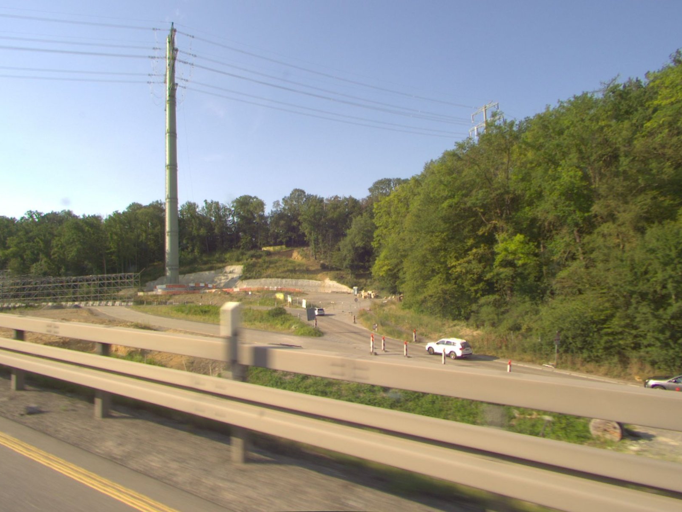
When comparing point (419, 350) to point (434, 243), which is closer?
point (419, 350)

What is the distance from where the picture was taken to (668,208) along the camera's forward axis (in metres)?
36.8

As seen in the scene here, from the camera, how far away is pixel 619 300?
35.0 meters

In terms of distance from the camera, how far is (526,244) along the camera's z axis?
42.5 m

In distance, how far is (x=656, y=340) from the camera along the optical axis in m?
31.0

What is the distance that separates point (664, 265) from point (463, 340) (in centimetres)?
1873

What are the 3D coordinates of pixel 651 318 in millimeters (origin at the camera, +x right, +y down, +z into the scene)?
(22008, 4245, 30560)

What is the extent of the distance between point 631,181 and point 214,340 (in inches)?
1783

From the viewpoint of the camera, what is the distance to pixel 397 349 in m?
44.0

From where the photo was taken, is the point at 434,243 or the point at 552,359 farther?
the point at 434,243

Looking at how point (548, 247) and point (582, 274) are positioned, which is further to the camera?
point (548, 247)

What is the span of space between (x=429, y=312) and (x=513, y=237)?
64.3ft

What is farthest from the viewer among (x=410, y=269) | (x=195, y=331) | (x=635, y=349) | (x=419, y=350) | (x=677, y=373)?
(x=195, y=331)

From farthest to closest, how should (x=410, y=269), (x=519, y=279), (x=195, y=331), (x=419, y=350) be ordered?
(x=195, y=331) > (x=410, y=269) > (x=519, y=279) > (x=419, y=350)

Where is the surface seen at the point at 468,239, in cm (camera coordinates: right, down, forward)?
(1578, -200, 5255)

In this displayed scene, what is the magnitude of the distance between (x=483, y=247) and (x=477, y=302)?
683cm

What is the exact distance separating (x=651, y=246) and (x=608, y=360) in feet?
29.7

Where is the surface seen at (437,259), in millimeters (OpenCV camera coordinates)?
(12527, 398, 54977)

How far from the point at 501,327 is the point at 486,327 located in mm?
4189

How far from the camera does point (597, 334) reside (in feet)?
113

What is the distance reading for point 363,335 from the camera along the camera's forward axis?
53.7 m

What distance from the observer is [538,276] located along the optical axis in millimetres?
52518

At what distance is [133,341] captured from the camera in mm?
46433
